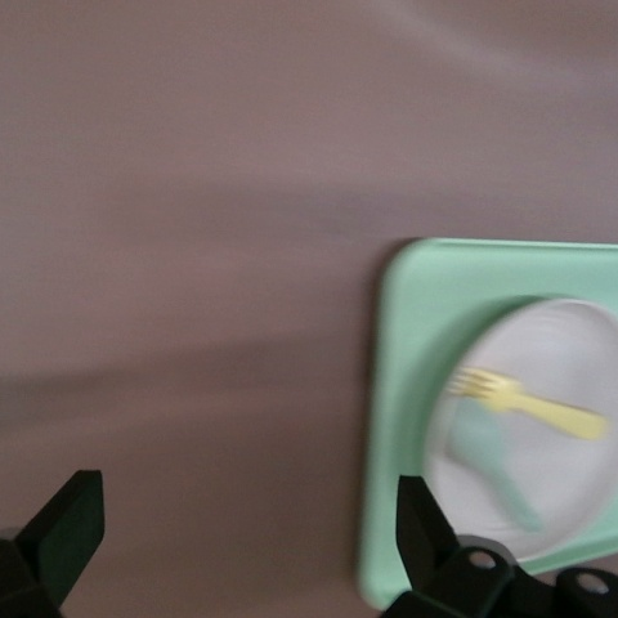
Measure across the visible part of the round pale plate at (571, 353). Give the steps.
Real span ~ 18.7 cm
Edge pixels: (485, 535), (595, 304)
Span in pixels = sqrt((595 - 485)**2 + (535 - 304)**2) = 256 px
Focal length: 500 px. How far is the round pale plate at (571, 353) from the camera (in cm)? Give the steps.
Depth = focal length * real span / span in pixels = 500 * 18.7 / 256 = 36.5 cm
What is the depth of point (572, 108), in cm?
34.3
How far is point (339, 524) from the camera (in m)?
0.337
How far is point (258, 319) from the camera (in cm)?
29.2
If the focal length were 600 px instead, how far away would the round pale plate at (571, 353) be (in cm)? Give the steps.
Depth = focal length * real span / span in pixels = 600 * 18.7 / 256 = 43.8 cm
